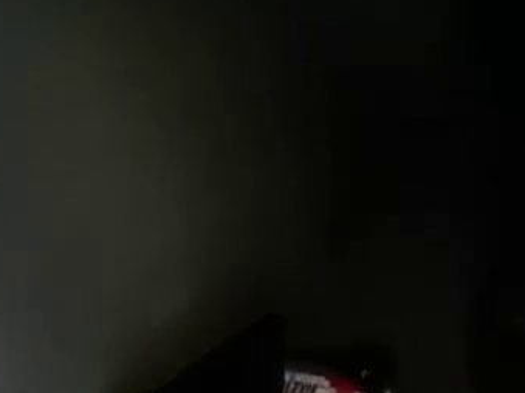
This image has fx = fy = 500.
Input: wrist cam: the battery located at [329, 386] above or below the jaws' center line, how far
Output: down by 2.5cm
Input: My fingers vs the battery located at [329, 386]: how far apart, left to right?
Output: left by 1.0cm
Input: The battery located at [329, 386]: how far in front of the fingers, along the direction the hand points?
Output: 1.7cm
